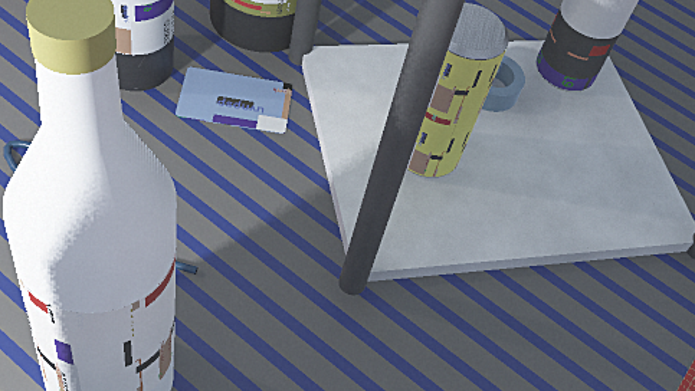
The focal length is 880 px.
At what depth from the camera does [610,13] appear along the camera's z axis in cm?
67.4

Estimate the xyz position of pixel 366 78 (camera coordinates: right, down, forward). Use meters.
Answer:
(0.015, -0.096, 0.720)

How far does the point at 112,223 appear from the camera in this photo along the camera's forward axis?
0.372 metres

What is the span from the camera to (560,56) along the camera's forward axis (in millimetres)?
722

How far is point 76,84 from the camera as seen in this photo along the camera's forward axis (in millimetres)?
320

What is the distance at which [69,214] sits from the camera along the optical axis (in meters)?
0.364

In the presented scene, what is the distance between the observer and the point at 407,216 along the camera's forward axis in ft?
2.109

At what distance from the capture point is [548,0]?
839 mm

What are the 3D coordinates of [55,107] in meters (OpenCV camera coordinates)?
(-0.110, -0.033, 0.331)

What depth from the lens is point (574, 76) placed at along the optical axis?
28.73 inches

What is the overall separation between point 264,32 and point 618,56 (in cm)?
32.9

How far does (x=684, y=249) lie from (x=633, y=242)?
4.7cm

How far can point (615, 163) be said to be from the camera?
0.708m

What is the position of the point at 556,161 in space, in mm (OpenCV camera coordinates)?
(166, -27, 699)
